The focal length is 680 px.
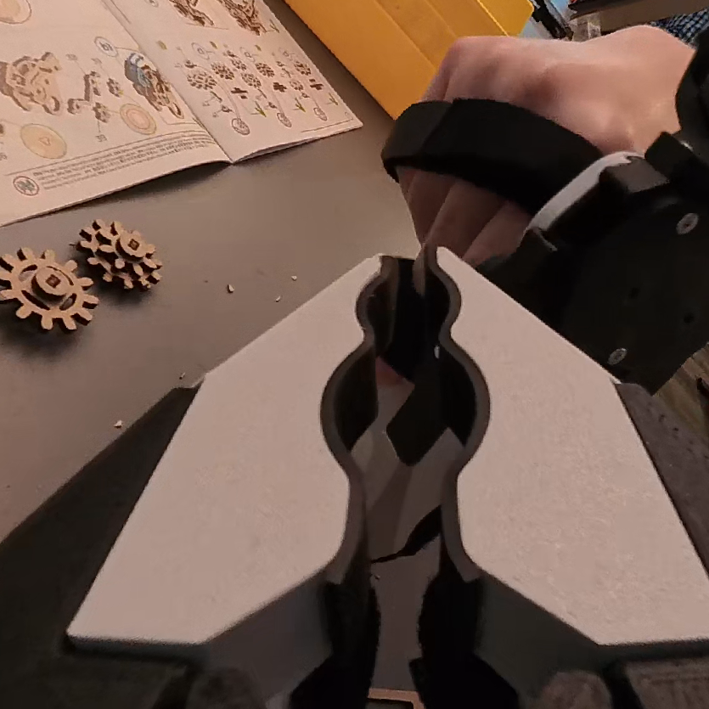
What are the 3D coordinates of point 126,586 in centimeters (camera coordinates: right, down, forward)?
(-2.2, 2.3, 7.3)

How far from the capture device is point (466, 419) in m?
0.102

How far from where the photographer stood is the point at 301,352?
0.104 m

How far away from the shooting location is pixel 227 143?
0.327 m

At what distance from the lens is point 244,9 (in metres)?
0.418

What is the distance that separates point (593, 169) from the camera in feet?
0.497

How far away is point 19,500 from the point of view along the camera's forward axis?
0.607ft

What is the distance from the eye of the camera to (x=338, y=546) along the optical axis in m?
0.075

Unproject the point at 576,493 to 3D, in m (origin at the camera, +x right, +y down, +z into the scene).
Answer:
(0.026, 0.016, 0.078)

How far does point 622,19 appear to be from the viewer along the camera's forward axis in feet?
4.308

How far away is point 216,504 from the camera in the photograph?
0.081 m
